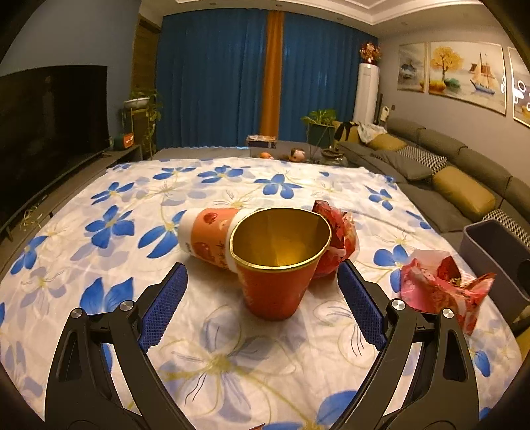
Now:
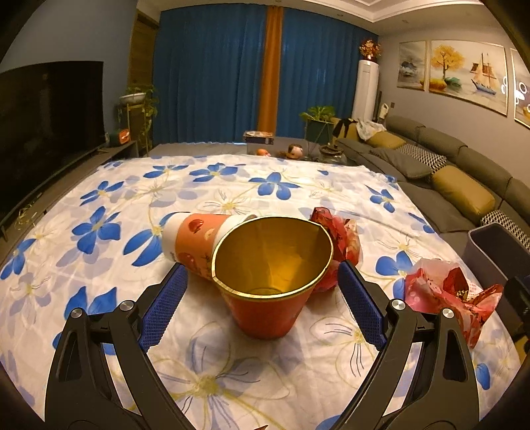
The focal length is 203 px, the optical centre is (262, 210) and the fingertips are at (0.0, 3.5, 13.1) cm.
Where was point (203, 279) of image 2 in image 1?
[215, 267]
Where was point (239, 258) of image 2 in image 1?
[250, 244]
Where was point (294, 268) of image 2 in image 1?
[297, 254]
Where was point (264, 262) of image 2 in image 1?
[272, 250]
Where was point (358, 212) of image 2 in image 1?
[357, 210]
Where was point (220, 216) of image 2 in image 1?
[231, 209]
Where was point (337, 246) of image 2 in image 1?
[335, 234]
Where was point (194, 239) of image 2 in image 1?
[209, 229]
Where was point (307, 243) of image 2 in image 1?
[309, 230]
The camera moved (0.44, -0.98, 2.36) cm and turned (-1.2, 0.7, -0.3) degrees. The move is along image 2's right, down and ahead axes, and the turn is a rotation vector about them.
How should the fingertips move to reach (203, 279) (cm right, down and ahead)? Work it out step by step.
Match in image 1: (215, 267)
Lens distortion: too large to triangulate
Depth by eye: about 18.6 cm
Right of the camera: about -5.8 cm
Down from the camera: about 6.8 cm
From the fingertips = (right, down, depth) - fingertips = (-5.8, 6.8, 18.6) - (0.0, 3.5, 13.1) = (-5.8, 3.3, 5.5) cm
Would closing now pinch that exact spot? no
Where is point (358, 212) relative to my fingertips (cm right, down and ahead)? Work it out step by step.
Match in image 1: (357, 210)
Lens distortion: small
Corrected for the turn = (357, 210) rotated by (1.2, -0.7, 0.3) degrees = (354, 206)
Shift in y = 206 - 212 = -6 px, too small to triangulate
Depth by eye: about 31.8 cm
Right of the camera: about 16.4 cm
Down from the camera: about 0.4 cm
From the fingertips = (right, down, depth) - fingertips = (16.4, 0.4, 31.8) - (0.0, 3.5, 13.1) = (16.4, -3.1, 18.7) cm
Would closing now pinch that exact spot? no
